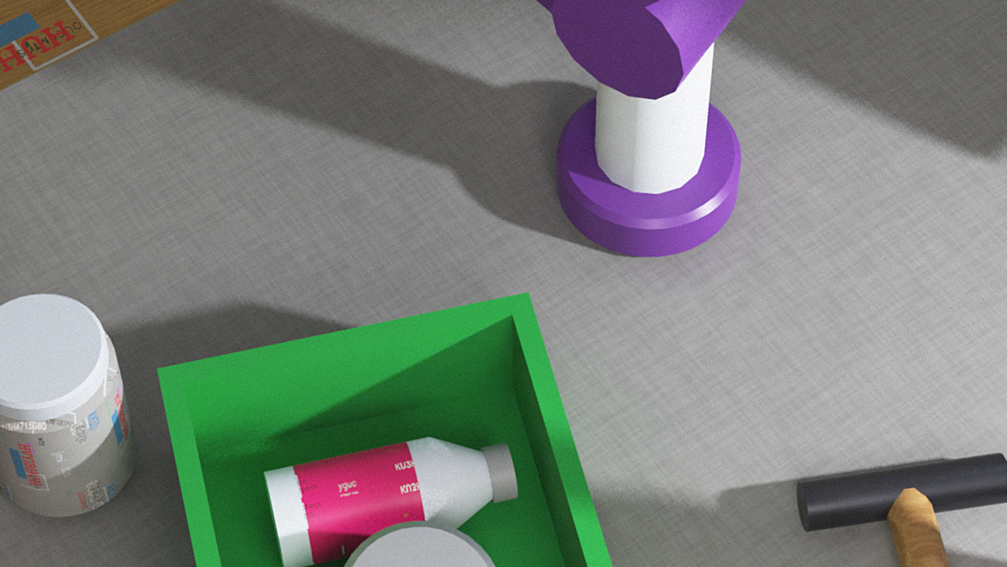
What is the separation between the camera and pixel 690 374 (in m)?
1.43

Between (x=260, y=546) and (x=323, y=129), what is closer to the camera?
(x=260, y=546)

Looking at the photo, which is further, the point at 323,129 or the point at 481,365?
the point at 323,129

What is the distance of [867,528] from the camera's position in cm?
137.5

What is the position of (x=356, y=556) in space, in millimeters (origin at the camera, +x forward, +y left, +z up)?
(1286, 73, -136)

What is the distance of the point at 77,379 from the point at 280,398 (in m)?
0.12

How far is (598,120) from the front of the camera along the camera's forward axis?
1.44 m

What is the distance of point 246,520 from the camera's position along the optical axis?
4.517ft

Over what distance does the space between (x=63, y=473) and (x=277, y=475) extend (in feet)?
0.37

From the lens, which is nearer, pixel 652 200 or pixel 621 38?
pixel 621 38

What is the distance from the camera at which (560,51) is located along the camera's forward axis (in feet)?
5.14

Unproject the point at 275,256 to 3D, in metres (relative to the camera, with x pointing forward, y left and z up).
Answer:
(1.480, 0.131, 0.015)

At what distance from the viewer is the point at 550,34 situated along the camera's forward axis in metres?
1.57

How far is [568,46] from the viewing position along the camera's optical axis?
1369 mm

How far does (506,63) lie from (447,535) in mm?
374

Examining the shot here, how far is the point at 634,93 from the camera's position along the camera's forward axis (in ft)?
4.49

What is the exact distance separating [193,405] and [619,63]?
288mm

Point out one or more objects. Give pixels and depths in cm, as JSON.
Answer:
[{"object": "jar", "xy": [60, 408], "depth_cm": 129.8}]
